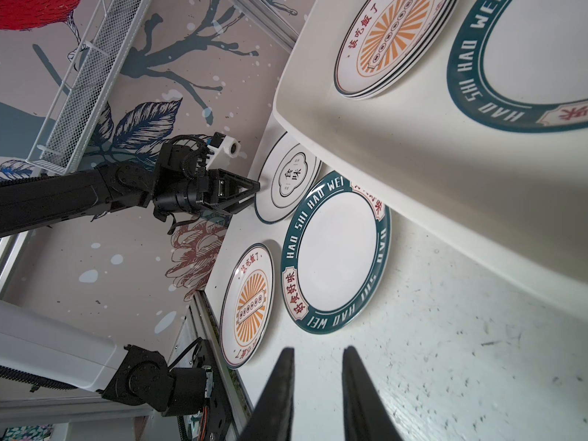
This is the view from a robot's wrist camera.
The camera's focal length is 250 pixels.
Q: Determine the axial distance between the fingertips and the plate at (246, 308).
1: 24 cm
2: 16 cm
A: 1
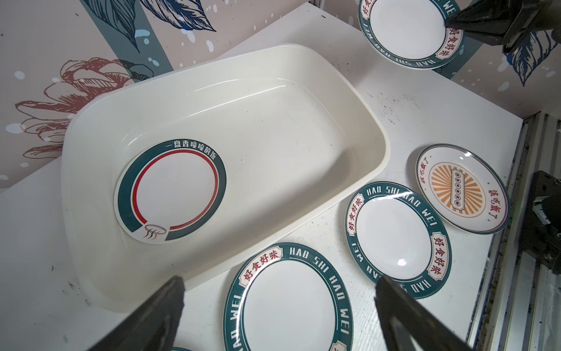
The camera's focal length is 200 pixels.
Q: Determine the axial distance between the fingertips and the green-rimmed plate at (398, 242).
1: 11 cm
2: 19 cm
A: 2
